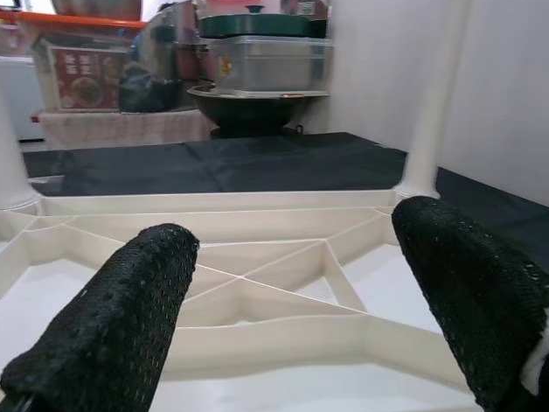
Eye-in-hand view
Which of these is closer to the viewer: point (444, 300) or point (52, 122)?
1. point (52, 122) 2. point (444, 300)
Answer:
2
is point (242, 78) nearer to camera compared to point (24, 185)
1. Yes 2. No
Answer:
2
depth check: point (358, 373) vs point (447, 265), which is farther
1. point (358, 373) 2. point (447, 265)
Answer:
1
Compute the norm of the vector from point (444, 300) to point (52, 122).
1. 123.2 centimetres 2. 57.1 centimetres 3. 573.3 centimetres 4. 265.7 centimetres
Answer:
1
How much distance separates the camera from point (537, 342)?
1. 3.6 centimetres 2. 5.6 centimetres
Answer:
2
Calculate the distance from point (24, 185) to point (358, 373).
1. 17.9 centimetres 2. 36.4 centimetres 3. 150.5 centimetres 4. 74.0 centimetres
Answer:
2
